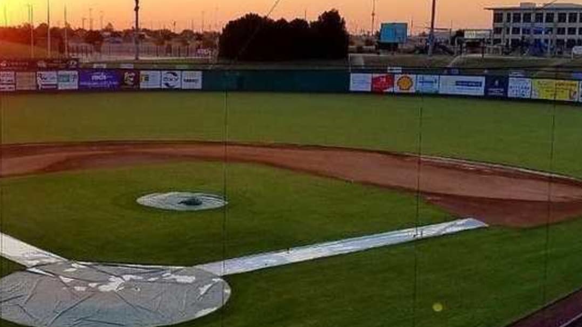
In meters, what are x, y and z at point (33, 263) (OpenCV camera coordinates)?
(-6.05, 2.35, 19.12)

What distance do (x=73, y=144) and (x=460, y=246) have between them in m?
21.8

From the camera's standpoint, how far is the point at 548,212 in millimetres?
26795

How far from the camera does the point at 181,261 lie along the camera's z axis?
1974 centimetres

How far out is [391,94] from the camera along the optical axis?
65456 millimetres

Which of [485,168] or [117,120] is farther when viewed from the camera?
[117,120]

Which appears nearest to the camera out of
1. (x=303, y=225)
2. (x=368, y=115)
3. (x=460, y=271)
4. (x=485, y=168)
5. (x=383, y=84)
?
(x=460, y=271)

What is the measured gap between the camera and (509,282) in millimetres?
19496

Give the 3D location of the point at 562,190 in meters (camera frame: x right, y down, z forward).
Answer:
(9.61, 0.96, 30.64)

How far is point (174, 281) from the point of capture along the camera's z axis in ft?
60.1

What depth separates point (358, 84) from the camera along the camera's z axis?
216ft

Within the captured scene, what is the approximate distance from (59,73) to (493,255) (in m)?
46.6

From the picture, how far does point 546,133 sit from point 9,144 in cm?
2761

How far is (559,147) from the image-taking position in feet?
134

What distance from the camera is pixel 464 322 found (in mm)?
16778

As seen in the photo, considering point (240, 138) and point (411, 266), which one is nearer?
point (411, 266)

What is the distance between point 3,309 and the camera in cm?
1608

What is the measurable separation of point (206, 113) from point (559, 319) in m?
37.4

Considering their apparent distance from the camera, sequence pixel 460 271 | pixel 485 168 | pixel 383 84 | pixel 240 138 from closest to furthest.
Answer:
pixel 460 271, pixel 485 168, pixel 240 138, pixel 383 84

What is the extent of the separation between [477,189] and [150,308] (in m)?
16.6

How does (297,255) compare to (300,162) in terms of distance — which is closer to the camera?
(297,255)

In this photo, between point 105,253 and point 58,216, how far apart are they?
171 inches

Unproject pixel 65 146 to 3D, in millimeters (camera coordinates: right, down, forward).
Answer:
(-10358, -768, 37606)
